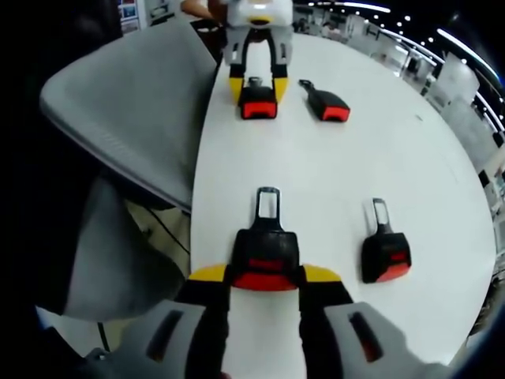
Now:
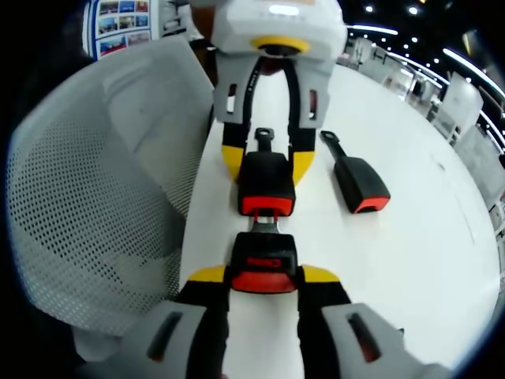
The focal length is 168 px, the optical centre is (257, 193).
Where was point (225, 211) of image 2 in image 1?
[232, 120]
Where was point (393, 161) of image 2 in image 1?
[362, 102]
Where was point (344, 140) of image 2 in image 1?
[318, 87]
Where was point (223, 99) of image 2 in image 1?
[230, 52]
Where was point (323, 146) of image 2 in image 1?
[300, 88]
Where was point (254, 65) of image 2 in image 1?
[248, 32]
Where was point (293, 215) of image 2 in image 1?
[278, 120]
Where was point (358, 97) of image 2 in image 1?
[339, 63]
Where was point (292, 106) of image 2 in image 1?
[271, 56]
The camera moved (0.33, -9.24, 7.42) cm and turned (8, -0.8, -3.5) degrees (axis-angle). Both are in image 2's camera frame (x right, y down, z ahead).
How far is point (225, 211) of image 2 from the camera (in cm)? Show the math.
Match in image 1: (232, 120)
Lens distortion: too large to triangulate
Depth ≈ 16.3 cm
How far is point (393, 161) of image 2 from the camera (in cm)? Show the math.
Match in image 1: (362, 102)
Lens distortion: too large to triangulate
Depth ≈ 23.0 cm
